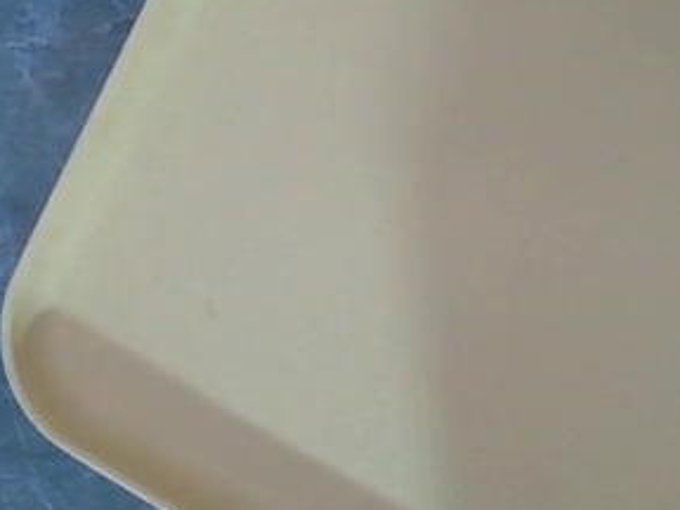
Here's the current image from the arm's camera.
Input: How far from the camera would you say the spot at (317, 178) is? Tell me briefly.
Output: Looking through the camera, the spot at (317, 178) is about 23.8 cm away.
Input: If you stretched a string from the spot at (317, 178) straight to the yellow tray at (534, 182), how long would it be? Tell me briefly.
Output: The estimated distance from the yellow tray at (534, 182) to the spot at (317, 178) is 5.4 cm.
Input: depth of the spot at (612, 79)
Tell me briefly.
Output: In this image, the depth of the spot at (612, 79) is roughly 22.7 cm.
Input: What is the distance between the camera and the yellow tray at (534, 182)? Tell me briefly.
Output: The yellow tray at (534, 182) has a depth from the camera of 22.9 cm.
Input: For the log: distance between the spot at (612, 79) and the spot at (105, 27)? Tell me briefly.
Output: The Euclidean distance from the spot at (612, 79) to the spot at (105, 27) measures 13.5 cm.
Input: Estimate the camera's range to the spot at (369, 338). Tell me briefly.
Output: From where the picture was taken, the spot at (369, 338) is about 23.4 cm away.
